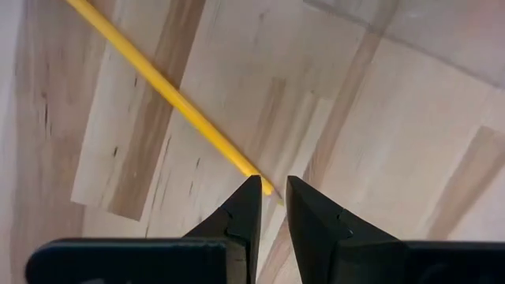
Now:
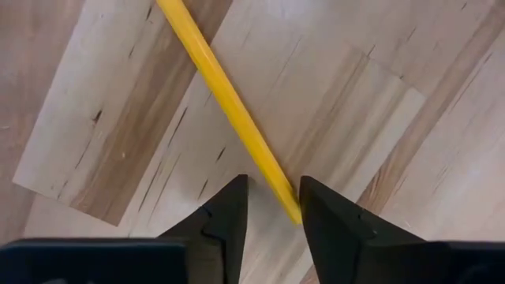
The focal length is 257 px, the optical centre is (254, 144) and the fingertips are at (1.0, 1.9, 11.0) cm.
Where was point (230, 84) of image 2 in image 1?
[198, 112]
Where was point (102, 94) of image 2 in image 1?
[115, 139]
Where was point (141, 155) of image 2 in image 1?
[146, 172]
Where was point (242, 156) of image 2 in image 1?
[215, 161]
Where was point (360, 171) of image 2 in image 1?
[299, 158]
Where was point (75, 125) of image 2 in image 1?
[102, 162]
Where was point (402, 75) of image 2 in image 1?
[312, 90]
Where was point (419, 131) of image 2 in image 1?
[334, 126]
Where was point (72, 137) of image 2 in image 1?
[102, 168]
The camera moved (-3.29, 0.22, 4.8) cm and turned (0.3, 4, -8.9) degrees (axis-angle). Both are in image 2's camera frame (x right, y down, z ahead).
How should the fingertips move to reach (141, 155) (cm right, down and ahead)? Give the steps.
Same point in image 1: (146, 172)
Lens distortion: small, but the point shifts too little to triangulate reliably
Estimated depth ≈ 10.4 cm
Right of the camera = (x - centre x) × depth / focal length = (141 - 254) × 10.4 / 257 = -4.6 cm
Down from the camera = (y - centre y) × depth / focal length = (155 - 144) × 10.4 / 257 = 0.4 cm
Offset = (right, down, depth) - fingertips = (-4.6, 0.4, 10.4) - (1.0, 1.9, 11.0) = (-5.6, -1.5, -0.6) cm
Would closing now pinch that exact spot? no
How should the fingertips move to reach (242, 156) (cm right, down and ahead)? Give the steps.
Same point in image 1: (215, 161)
Lens distortion: small
Without the rotation = (215, 161) rotated by (-0.3, -4, 8.9) degrees = (194, 155)
Parallax in x = 194 - 242 = -48 px
Pixels from centre = 194 - 254 = -60 px
Depth = (focal length × move right - pixels from centre × move ahead) / parallax = (257 × (-3.29) - (-60) × 4.8) / (-48) = (-845.53 - (-288)) / (-48) = -557.53 / (-48) = 11.6 cm
Right of the camera = (x - centre x) × depth / focal length = (242 - 254) × 11.6 / 257 = -0.5 cm
Down from the camera = (y - centre y) × depth / focal length = (156 - 144) × 11.6 / 257 = 0.5 cm
Offset = (right, down, depth) - fingertips = (-0.5, 0.5, 11.6) - (1.0, 1.9, 11.0) = (-1.5, -1.4, 0.6) cm
Would closing now pinch that exact spot? maybe
